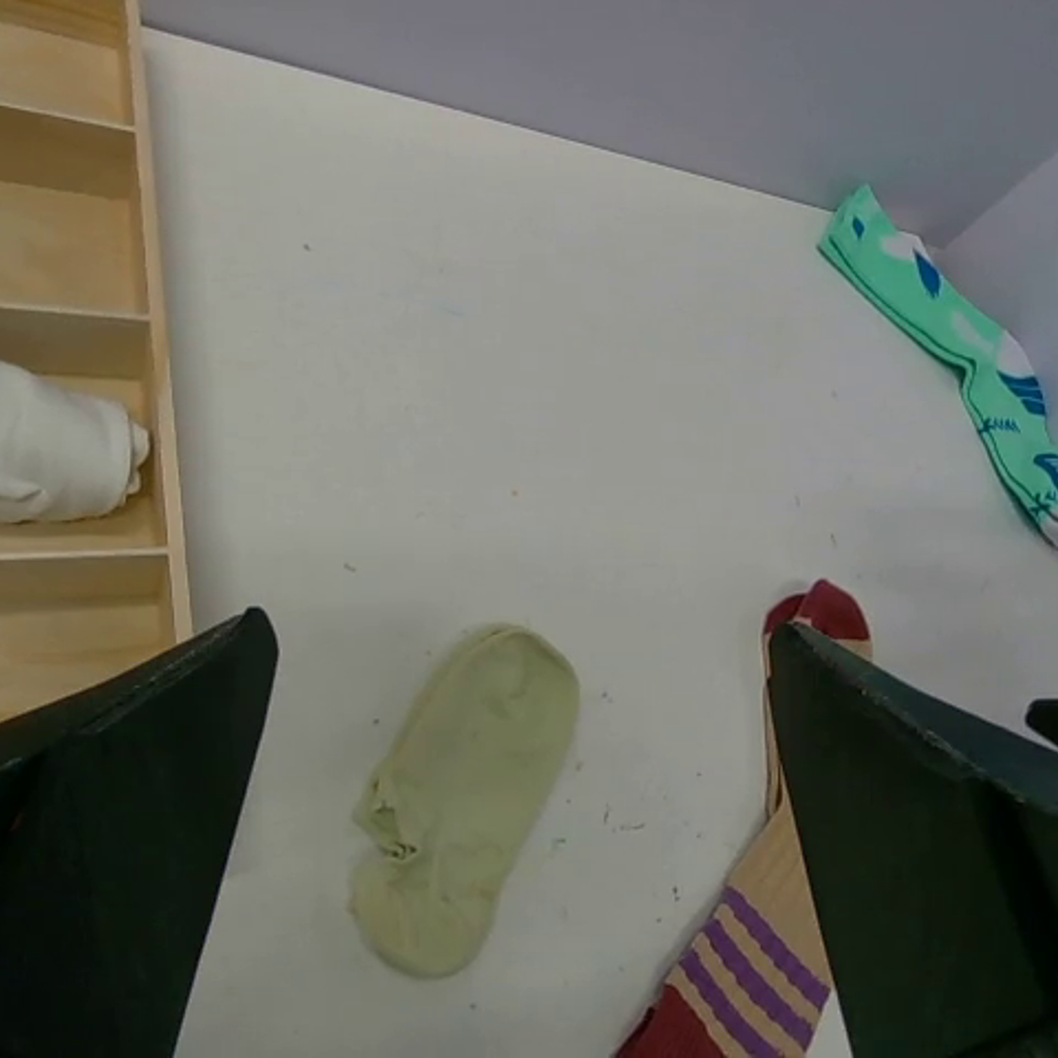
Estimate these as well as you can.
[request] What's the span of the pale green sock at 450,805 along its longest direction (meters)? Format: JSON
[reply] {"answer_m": 0.153}
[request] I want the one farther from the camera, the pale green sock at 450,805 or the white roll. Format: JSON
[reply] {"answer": "pale green sock"}
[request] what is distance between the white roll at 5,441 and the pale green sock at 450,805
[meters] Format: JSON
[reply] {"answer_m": 0.232}
